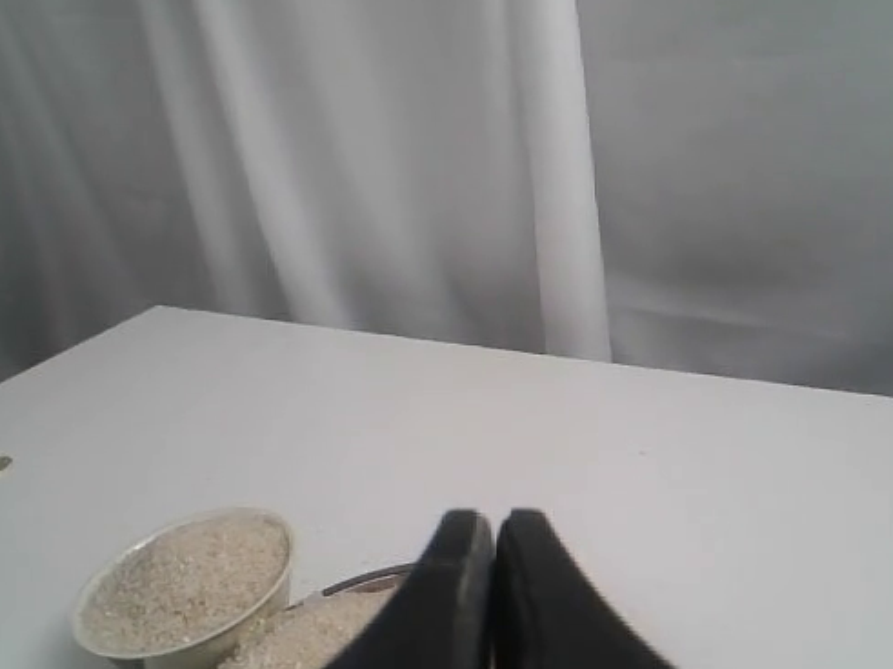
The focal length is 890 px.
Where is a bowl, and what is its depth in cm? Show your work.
Location: (177, 666)
Opposite edges: (109, 662), (273, 515)
Size in the image = sqrt((273 - 109)^2 + (662 - 515)^2) = 220 px
Real size: about 12.5 cm
Distance = focal length * real size / size in the image = 890 * 12.5 / 220 = 50.6 cm
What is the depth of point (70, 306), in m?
1.392
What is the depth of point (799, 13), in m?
0.682
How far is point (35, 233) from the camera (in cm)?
134.6
